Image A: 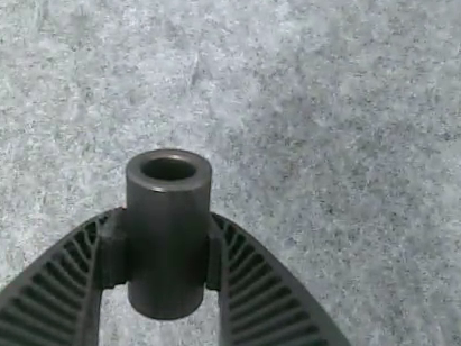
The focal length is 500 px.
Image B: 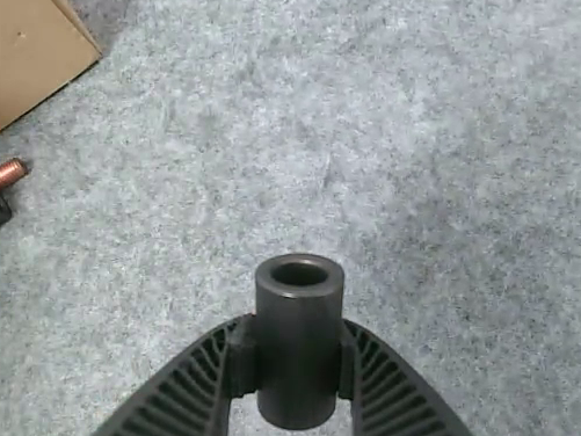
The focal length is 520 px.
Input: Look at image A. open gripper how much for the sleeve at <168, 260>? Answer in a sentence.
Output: That'd be about 0.7 in.
